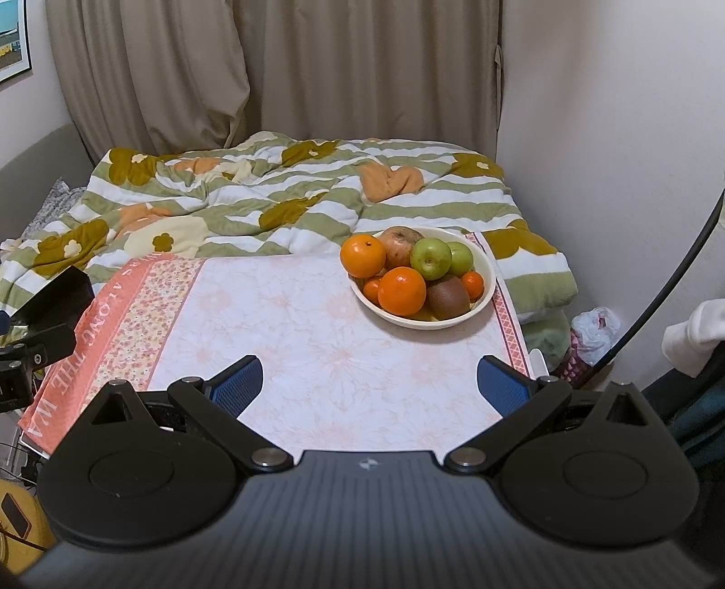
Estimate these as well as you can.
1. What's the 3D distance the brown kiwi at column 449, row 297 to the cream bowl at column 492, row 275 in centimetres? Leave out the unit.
8.3
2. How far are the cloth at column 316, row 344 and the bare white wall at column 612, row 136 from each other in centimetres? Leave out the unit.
84.2
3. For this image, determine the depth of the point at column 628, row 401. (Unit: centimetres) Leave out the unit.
6.7
